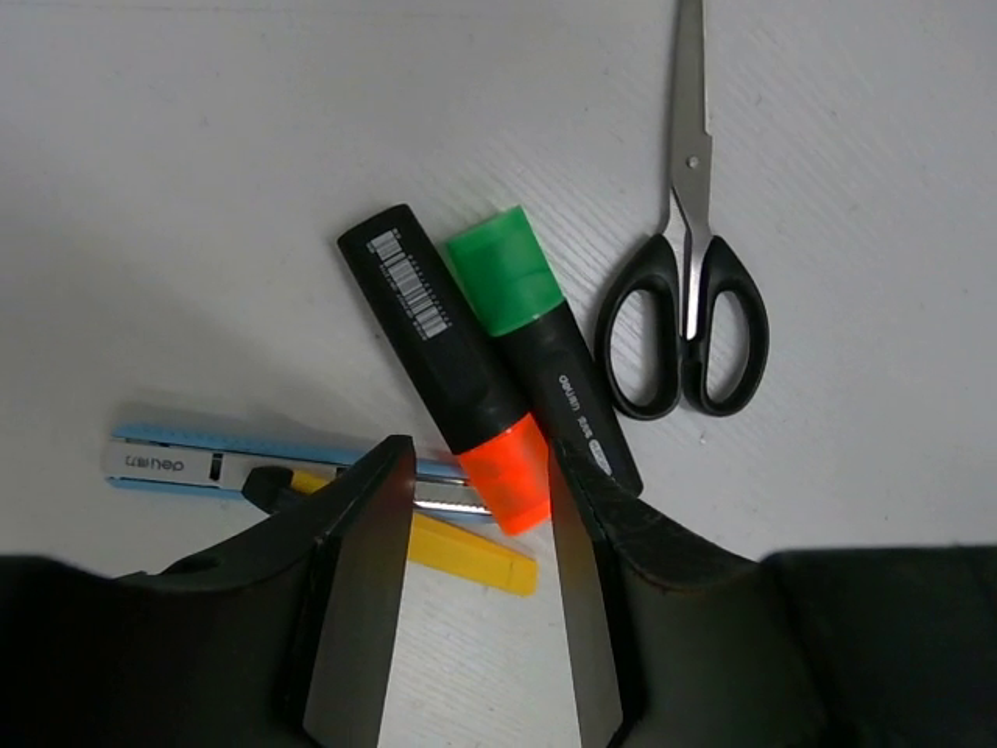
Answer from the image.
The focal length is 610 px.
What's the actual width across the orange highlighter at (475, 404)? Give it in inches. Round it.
1 in
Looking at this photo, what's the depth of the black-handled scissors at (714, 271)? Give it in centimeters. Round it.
Estimated at 20 cm.
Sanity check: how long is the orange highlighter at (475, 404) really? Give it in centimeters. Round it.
around 10 cm
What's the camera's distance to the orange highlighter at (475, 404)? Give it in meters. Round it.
0.18 m.
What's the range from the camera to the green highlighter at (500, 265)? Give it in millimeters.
It's 179 mm away.
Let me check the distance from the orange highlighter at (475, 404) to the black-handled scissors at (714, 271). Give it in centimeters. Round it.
About 9 cm.
